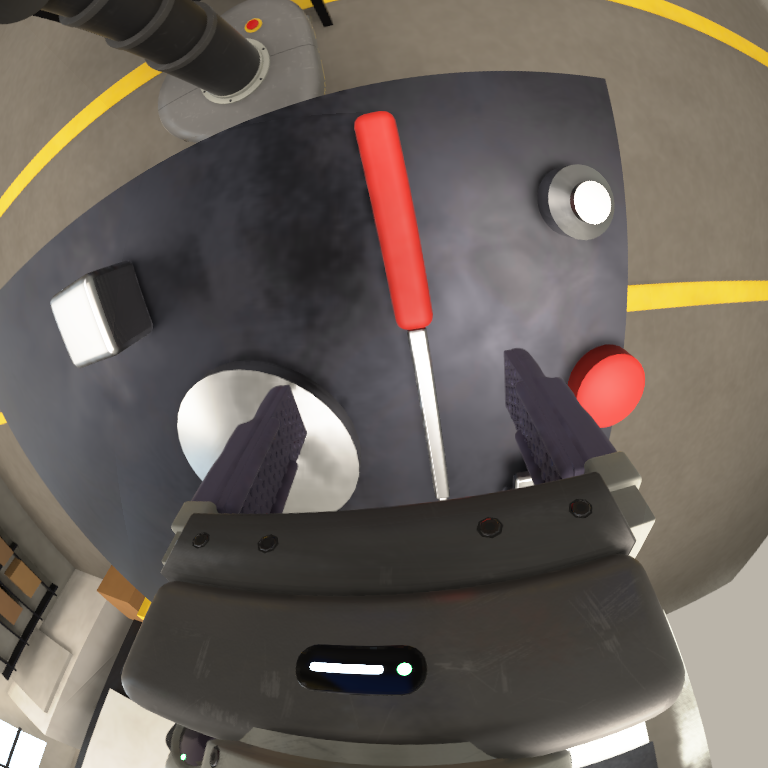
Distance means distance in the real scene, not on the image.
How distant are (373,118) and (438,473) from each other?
278 mm

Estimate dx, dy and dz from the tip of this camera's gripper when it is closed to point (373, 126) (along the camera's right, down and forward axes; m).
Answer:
(-0.013, -0.159, 0.015)

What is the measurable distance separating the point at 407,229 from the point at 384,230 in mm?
14

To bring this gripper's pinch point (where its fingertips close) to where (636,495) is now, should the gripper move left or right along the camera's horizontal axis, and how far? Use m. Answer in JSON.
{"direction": "right", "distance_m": 0.052}

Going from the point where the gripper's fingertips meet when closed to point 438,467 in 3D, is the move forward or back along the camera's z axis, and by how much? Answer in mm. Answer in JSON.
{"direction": "forward", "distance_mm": 141}

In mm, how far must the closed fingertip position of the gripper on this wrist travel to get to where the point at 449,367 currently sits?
120

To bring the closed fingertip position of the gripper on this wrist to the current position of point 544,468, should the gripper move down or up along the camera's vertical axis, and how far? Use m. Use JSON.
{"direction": "down", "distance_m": 0.022}

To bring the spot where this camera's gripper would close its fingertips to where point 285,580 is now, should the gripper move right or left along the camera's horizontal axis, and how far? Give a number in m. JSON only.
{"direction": "left", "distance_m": 0.024}

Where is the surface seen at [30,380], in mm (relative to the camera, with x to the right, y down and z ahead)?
(-494, -5, 303)

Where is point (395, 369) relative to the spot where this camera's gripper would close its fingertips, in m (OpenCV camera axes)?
(0.002, -0.016, 0.114)

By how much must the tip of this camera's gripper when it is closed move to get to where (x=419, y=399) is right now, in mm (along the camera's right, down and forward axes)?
(21, 7, 111)

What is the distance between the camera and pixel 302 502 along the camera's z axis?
31.6 centimetres

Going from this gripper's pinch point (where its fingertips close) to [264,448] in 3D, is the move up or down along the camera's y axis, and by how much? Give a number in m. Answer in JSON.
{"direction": "down", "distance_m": 0.018}

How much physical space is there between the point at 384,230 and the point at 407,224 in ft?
0.048

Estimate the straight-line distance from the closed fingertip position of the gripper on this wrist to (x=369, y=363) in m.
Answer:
0.116

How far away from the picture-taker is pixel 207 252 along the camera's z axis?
228 millimetres

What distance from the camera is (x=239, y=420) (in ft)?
0.891

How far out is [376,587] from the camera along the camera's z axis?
0.050m

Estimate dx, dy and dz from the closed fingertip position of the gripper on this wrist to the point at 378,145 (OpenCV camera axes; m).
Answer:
(-0.010, -0.148, 0.021)

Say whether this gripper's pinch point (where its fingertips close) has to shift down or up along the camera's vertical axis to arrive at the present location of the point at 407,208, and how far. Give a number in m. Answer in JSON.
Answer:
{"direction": "up", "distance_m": 0.112}
